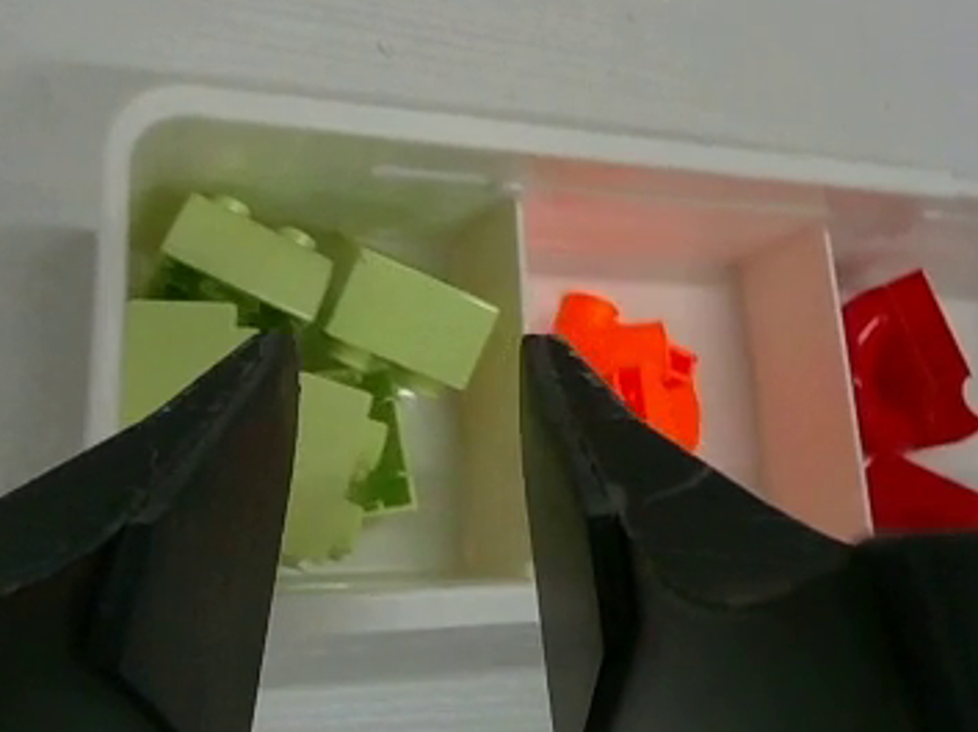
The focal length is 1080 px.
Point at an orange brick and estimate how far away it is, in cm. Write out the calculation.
Pixel: (631, 363)
Edge pixels: (571, 291), (700, 420)
Size in the image = √((700 - 571)² + (420 - 291)²) = 182 px
Actual size ≈ 4.7 cm
Depth = focal length · actual size / size in the image = 1080 · 4.7 / 182 = 27.9 cm
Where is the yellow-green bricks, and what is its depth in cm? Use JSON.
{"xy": [415, 316], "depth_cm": 22.1}
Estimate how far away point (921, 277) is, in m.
0.31
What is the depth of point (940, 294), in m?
0.34
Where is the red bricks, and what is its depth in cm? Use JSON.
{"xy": [907, 374], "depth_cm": 30.2}
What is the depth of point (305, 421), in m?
0.20
